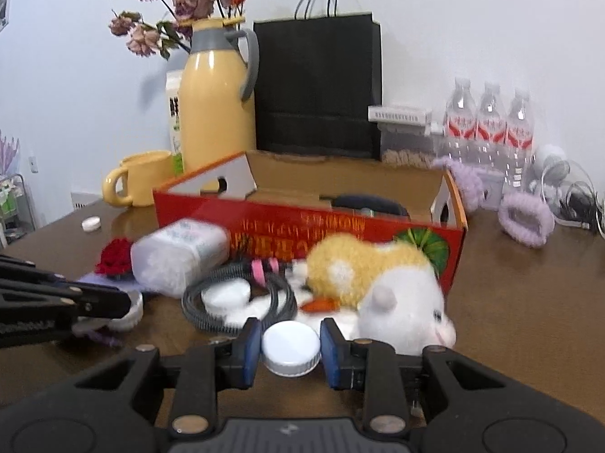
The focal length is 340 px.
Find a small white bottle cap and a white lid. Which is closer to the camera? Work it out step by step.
Small white bottle cap: pixel (221, 299), depth ≈ 26.8 cm
White lid: pixel (290, 345), depth ≈ 11.9 cm
Compare the depths: 11.9 < 26.8
Closer to the camera: white lid
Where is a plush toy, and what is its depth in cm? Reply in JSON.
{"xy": [391, 284], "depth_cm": 20.1}
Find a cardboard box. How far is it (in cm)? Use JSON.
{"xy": [253, 205], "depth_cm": 31.6}
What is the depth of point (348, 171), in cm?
49.8
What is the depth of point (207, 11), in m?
0.52
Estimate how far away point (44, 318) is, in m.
0.11
